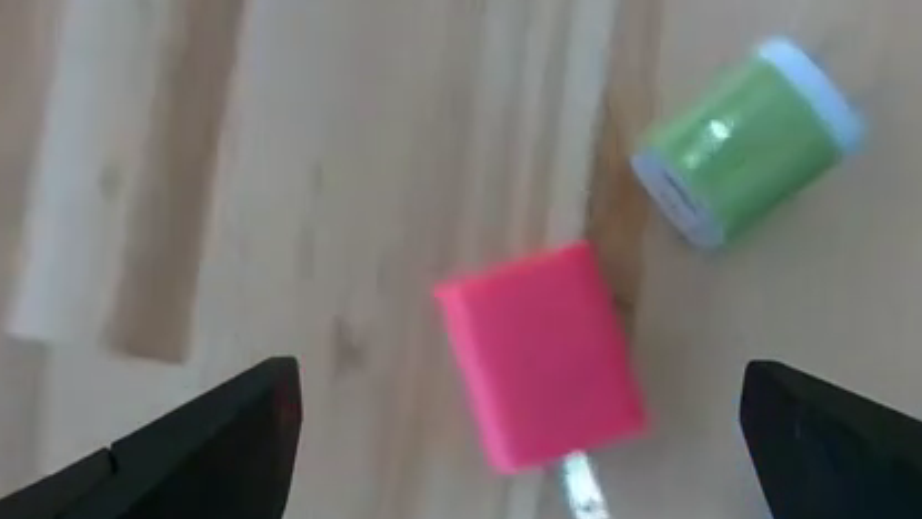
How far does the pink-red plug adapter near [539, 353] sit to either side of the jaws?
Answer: Right: 6 millimeters
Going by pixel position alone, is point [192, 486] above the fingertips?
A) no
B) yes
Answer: A
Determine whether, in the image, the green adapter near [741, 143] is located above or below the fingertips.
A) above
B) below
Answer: A
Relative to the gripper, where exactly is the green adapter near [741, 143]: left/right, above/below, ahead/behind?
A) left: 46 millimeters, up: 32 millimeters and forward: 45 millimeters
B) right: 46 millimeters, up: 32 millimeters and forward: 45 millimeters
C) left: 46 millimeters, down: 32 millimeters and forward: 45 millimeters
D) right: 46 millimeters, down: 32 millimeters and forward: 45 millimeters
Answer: B
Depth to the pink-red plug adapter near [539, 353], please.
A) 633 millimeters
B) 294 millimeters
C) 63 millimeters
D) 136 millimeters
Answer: D
